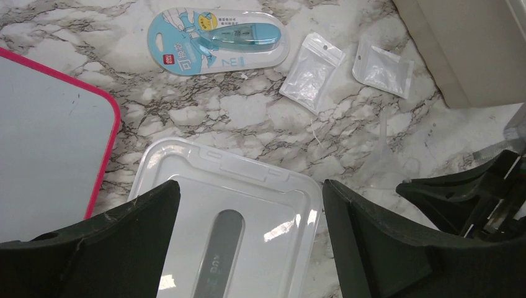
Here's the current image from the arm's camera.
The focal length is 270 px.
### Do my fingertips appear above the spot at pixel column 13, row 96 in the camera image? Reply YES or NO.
NO.

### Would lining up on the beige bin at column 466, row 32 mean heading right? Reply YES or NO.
YES

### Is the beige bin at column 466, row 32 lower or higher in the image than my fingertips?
The beige bin at column 466, row 32 is higher in the image.

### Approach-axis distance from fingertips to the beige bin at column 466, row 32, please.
Still 0.236 m.

